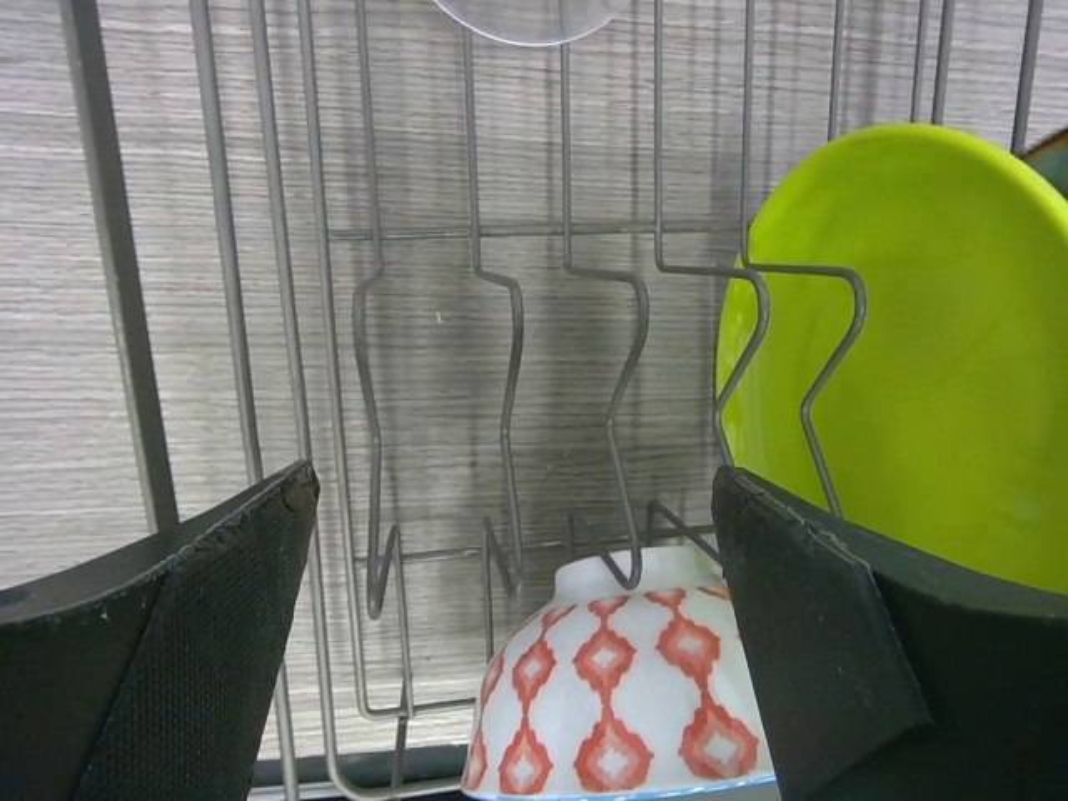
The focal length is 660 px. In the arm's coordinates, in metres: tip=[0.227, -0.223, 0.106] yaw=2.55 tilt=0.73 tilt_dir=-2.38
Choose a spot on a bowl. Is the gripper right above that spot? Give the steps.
Bowl: at (618, 696)
Going straight down, the gripper lands at: (474, 412)
Offset right in the picture: about 0.019 m
Offset up in the picture: about -0.046 m
Picture right, in the arm's axes = (cos(yaw), sin(yaw)) = (cos(2.55), sin(2.55)) = (-0.830, 0.558)
Picture up, in the arm's axes = (-sin(yaw), cos(yaw)) = (-0.558, -0.830)
Move = offset right * picture right + offset up * picture up = 0.019 * (-0.830, 0.558) + (-0.046) * (-0.558, -0.830) = (0.010, 0.049) m
Goal = tip + move = (0.227, -0.223) + (0.010, 0.049) = (0.237, -0.174) m
Distance to move = sqrt(0.010^2 + 0.049^2) = 0.050 m
Lined up (within 0.02 m)? 0.050 >= 0.02, so no
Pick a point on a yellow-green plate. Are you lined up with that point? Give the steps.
Yellow-green plate: at (940, 418)
Going straight down, the gripper lands at: (474, 412)
Offset right in the picture: about 0.106 m
Offset up in the picture: about 0.012 m
Picture right, in the arm's axes = (cos(yaw), sin(yaw)) = (cos(2.55), sin(2.55)) = (-0.830, 0.558)
Picture up, in the arm's axes = (-sin(yaw), cos(yaw)) = (-0.558, -0.830)
Move = offset right * picture right + offset up * picture up = 0.106 * (-0.830, 0.558) + 0.012 * (-0.558, -0.830) = (-0.095, 0.049) m
Goal = tip + move = (0.227, -0.223) + (-0.095, 0.049) = (0.132, -0.174) m
Distance to move = sqrt((-0.095)^2 + 0.049^2) = 0.107 m
Lined up (within 0.02 m)? 0.107 >= 0.02, so no
